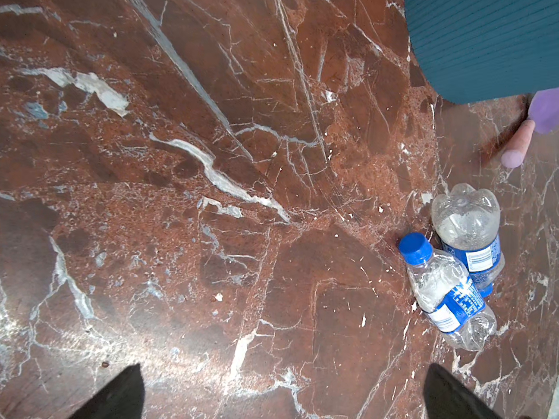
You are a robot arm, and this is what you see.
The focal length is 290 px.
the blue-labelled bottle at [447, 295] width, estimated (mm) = 62
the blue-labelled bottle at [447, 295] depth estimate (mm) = 327
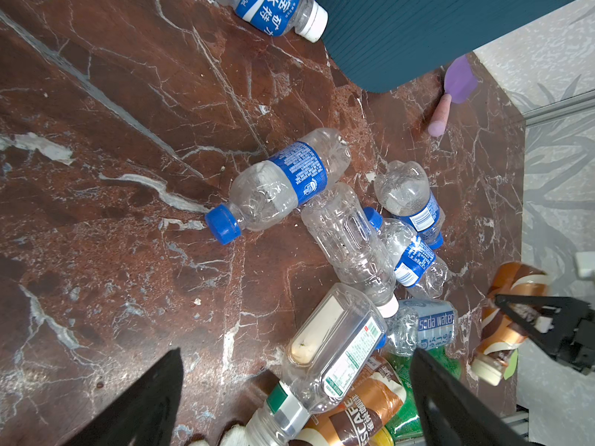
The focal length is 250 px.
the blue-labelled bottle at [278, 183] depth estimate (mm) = 218
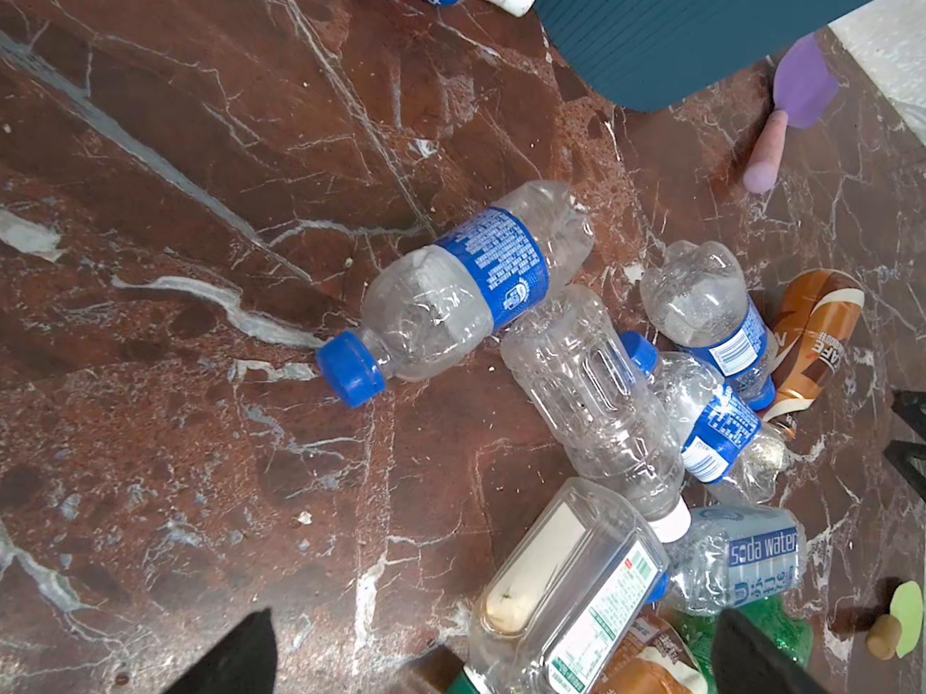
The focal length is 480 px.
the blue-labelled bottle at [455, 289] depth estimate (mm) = 219
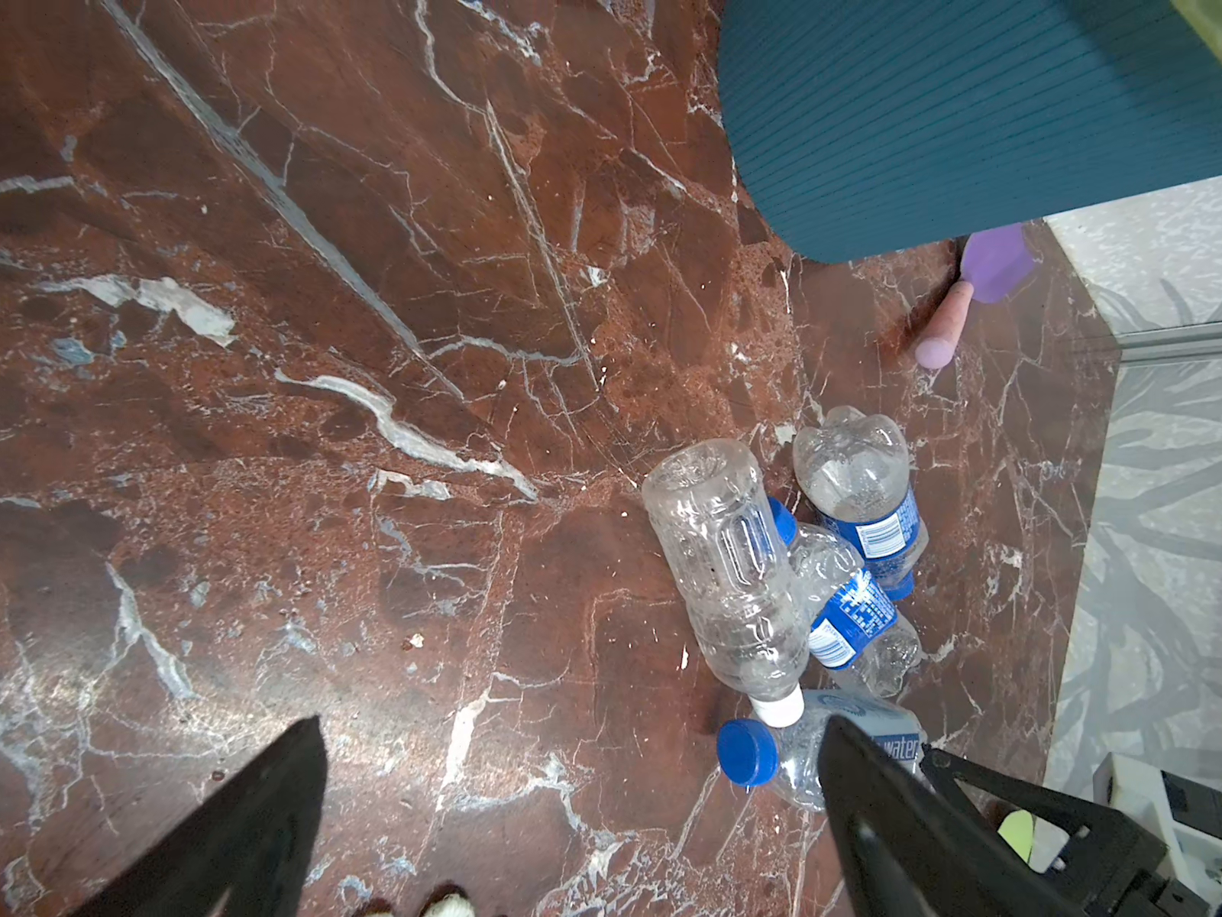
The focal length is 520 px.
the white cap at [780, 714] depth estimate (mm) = 299
